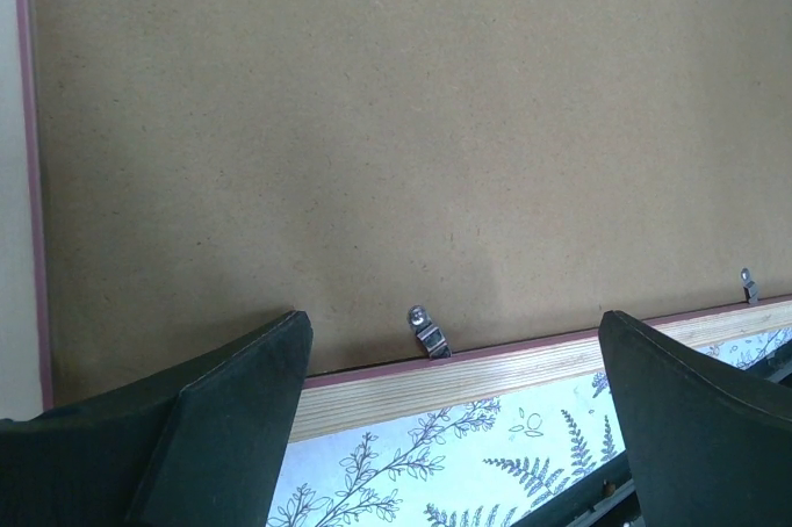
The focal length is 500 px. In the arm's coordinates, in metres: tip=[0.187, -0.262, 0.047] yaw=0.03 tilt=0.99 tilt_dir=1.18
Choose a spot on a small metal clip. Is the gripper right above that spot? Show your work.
Small metal clip: at (432, 340)
Where the gripper would land: (407, 305)
Error right in the picture ≈ 0.010 m
Error up in the picture ≈ -0.013 m
Picture right, in the arm's axes = (cos(yaw), sin(yaw)) = (cos(0.03), sin(0.03)) = (1.000, 0.030)
Picture up, in the arm's axes = (-sin(yaw), cos(yaw)) = (-0.030, 1.000)
Move = error right × picture right + error up × picture up = 0.010 × (1.000, 0.030) + (-0.013) × (-0.030, 1.000) = (0.010, -0.013) m
Target = tip + move = (0.187, -0.262) + (0.010, -0.013) = (0.197, -0.275) m
Distance to move = √(0.010² + (-0.013)²) = 0.016 m
Lined up (within 0.02 m)? 0.016 < 0.02, so yes
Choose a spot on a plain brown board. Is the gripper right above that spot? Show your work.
Plain brown board: at (515, 149)
Where the gripper would land: (407, 305)
Error right in the picture ≈ 0.044 m
Error up in the picture ≈ 0.060 m
Picture right, in the arm's axes = (cos(yaw), sin(yaw)) = (cos(0.03), sin(0.03)) = (1.000, 0.030)
Picture up, in the arm's axes = (-sin(yaw), cos(yaw)) = (-0.030, 1.000)
Move = error right × picture right + error up × picture up = 0.044 × (1.000, 0.030) + 0.060 × (-0.030, 1.000) = (0.042, 0.061) m
Target = tip + move = (0.187, -0.262) + (0.042, 0.061) = (0.229, -0.201) m
Distance to move = √(0.042² + 0.061²) = 0.074 m
Lined up (within 0.02 m)? 0.074 ≥ 0.02, so no
